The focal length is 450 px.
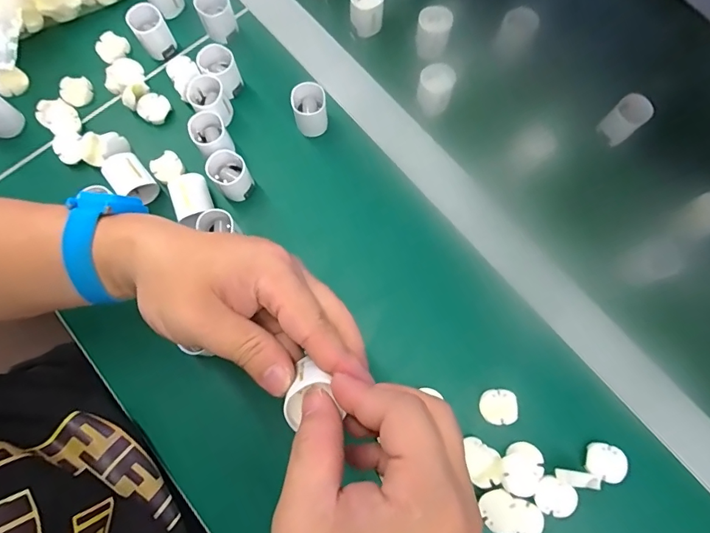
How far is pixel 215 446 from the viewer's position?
1.090 feet

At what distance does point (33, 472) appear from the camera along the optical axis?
0.758 feet

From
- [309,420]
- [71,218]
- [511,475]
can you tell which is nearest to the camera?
[309,420]

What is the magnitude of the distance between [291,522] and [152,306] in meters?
0.123

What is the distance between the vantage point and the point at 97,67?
1.331ft

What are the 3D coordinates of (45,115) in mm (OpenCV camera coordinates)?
(-270, -132, 389)

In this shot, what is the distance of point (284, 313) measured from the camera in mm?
218

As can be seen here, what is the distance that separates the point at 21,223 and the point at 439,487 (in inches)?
10.55

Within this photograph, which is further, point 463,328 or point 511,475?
point 463,328

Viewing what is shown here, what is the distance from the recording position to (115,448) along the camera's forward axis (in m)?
0.301

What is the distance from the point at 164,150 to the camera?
0.388 meters

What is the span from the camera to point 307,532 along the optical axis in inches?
6.53

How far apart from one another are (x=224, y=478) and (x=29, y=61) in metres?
0.410

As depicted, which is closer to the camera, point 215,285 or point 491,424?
point 215,285

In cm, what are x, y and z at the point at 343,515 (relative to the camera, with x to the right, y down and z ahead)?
(-0.4, 9.3, 16.7)

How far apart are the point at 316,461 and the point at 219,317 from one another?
83 millimetres

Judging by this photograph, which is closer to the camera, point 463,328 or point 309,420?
point 309,420

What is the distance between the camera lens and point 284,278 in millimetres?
221

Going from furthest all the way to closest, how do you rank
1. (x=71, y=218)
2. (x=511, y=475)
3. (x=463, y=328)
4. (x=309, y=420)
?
(x=463, y=328) → (x=511, y=475) → (x=71, y=218) → (x=309, y=420)

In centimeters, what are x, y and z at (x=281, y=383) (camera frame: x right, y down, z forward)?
(-3.7, 5.9, 22.4)

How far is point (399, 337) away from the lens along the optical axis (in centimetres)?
35.4

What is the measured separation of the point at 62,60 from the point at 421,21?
330 millimetres

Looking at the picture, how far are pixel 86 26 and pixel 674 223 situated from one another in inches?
21.89
